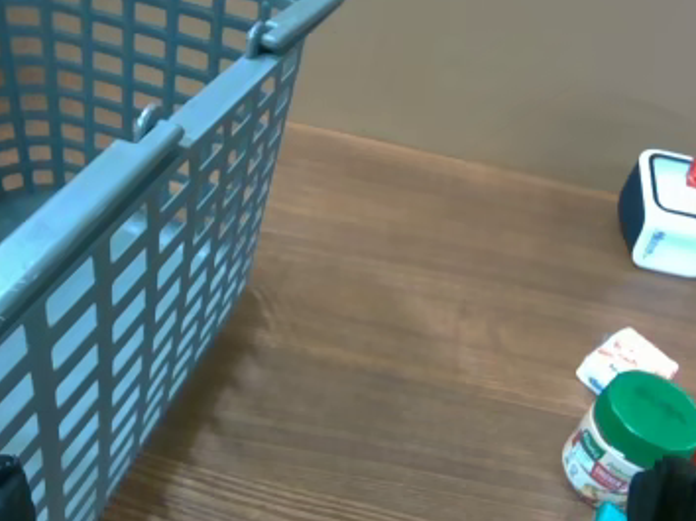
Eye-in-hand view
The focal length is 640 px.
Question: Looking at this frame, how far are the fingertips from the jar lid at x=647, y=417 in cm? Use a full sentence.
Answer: From the end effector fingertips to the jar lid at x=647, y=417 it is 38.6cm.

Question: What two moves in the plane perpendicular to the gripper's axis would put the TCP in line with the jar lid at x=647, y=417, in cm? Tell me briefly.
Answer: Go 20.1cm right and 20.2cm down.

